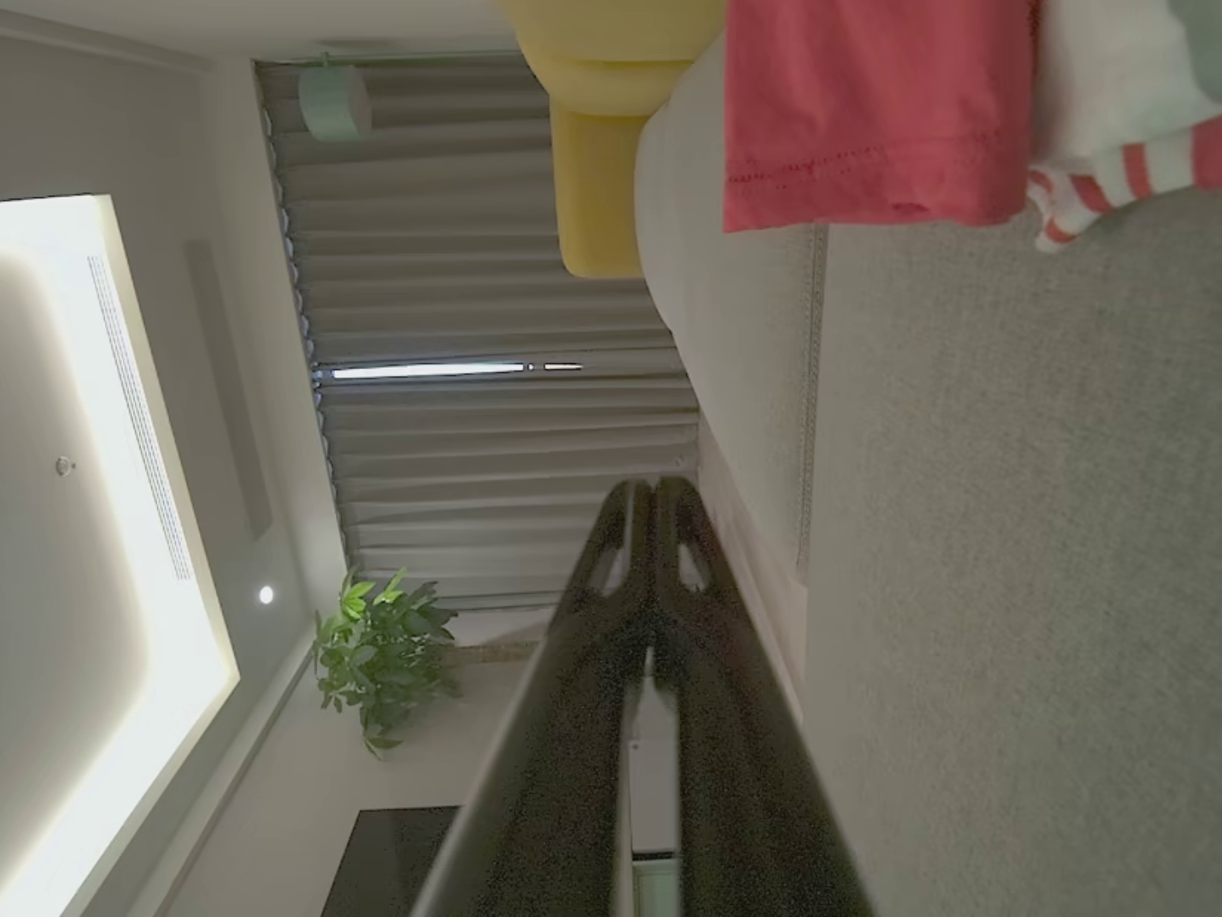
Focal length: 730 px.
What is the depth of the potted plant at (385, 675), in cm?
331.6
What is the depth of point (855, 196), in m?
0.21
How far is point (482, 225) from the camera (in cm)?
350.2
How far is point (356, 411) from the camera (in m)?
3.80
